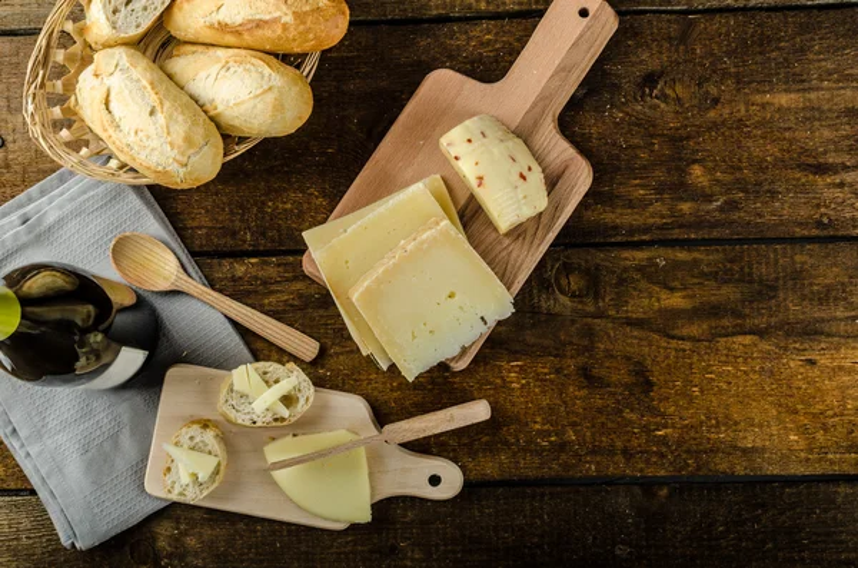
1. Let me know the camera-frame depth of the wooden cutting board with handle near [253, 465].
88 cm.
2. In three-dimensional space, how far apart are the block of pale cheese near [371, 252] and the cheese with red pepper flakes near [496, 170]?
12 cm.
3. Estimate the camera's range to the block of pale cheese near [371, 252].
86 cm.
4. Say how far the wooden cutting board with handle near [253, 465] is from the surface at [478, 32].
39 cm.
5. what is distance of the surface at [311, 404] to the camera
87 cm.
